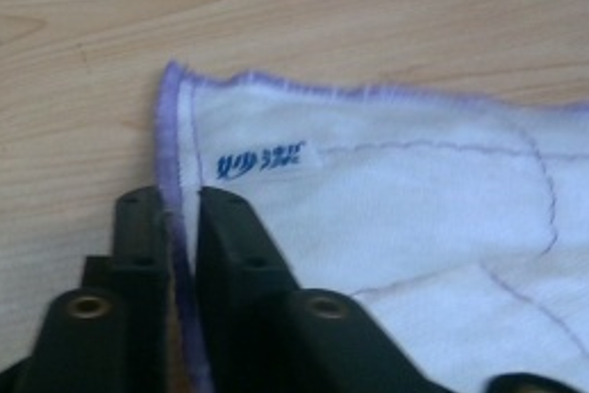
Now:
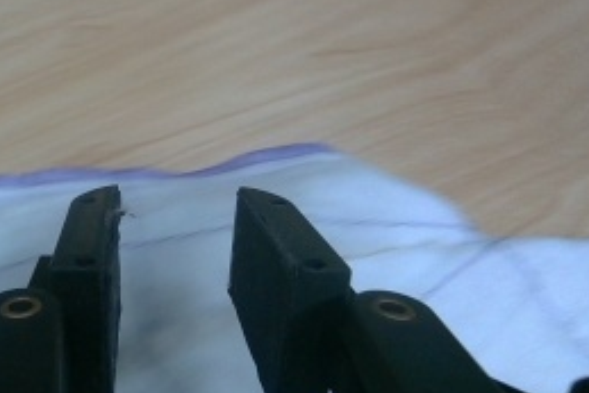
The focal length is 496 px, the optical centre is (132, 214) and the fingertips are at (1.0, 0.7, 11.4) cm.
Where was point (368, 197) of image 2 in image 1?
out of view
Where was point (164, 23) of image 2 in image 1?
out of view
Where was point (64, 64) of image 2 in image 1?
out of view
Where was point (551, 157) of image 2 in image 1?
out of view
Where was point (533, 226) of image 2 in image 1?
out of view
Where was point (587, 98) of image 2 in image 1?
out of view
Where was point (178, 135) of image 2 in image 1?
[509, 72]
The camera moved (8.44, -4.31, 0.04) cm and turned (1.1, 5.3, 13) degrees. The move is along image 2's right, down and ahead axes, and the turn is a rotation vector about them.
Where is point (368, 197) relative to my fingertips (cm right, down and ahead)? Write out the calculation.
Match in image 1: out of view, so can't triangulate
Depth by eye ≈ 17.1 cm
Right of the camera = (x - centre x) × depth / focal length = (368 - 132) × 17.1 / 496 = 8.1 cm
Down from the camera = (y - centre y) × depth / focal length = (197 - 214) × 17.1 / 496 = -0.6 cm
Offset = (right, down, depth) - fingertips = (8.1, -0.6, 17.1) - (1.0, 0.7, 11.4) = (7.1, -1.3, 5.7) cm
Between the fingers? no
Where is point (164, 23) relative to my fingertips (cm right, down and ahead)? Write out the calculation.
Match in image 1: out of view, so can't triangulate
Depth by eye ≈ 21.4 cm
Right of the camera = (x - centre x) × depth / focal length = (164 - 132) × 21.4 / 496 = 1.4 cm
Down from the camera = (y - centre y) × depth / focal length = (23 - 214) × 21.4 / 496 = -8.2 cm
Offset = (right, down, depth) - fingertips = (1.4, -8.2, 21.4) - (1.0, 0.7, 11.4) = (0.4, -8.9, 10.0) cm
Between the fingers? no
